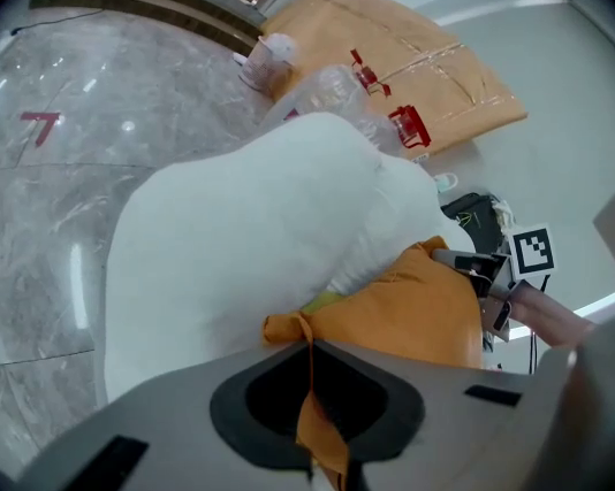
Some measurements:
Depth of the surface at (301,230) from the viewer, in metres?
0.191m.
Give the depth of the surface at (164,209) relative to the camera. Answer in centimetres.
11.2cm.
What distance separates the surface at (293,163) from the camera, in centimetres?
18.6cm.
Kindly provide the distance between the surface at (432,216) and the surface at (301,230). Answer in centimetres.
35.1cm.
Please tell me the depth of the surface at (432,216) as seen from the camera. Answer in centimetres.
36.1cm.
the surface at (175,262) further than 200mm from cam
Nope.
